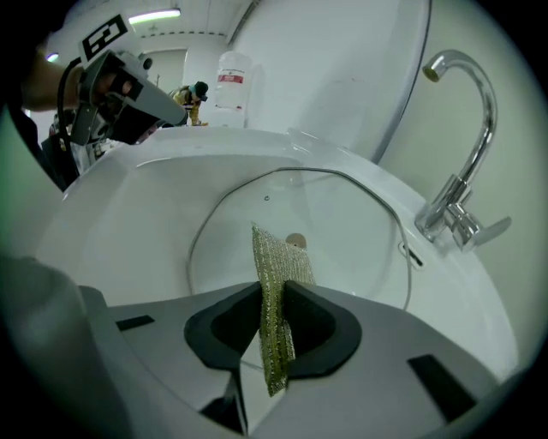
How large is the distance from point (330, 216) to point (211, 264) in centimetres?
22.3

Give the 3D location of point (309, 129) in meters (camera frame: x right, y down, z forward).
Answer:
(0.119, -0.310, 0.395)

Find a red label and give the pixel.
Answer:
(230, 79)

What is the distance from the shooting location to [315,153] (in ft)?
1.156

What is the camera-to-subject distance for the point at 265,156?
257mm

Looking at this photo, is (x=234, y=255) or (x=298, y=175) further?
(x=298, y=175)

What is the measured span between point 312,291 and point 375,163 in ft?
1.536

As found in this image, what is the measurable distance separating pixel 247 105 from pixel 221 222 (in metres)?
1.157

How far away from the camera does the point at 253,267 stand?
7.36 inches

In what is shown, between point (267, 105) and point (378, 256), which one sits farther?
point (267, 105)

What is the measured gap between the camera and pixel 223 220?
0.709 ft

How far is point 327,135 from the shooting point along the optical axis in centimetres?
33.9

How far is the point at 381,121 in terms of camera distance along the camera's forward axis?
25.2cm

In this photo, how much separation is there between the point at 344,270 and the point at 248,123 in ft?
3.755

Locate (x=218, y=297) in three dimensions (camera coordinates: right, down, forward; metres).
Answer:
(-0.035, 0.049, 0.069)

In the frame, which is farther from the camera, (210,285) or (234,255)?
(234,255)

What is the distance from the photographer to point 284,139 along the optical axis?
423 millimetres

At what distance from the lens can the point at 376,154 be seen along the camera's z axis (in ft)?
1.104
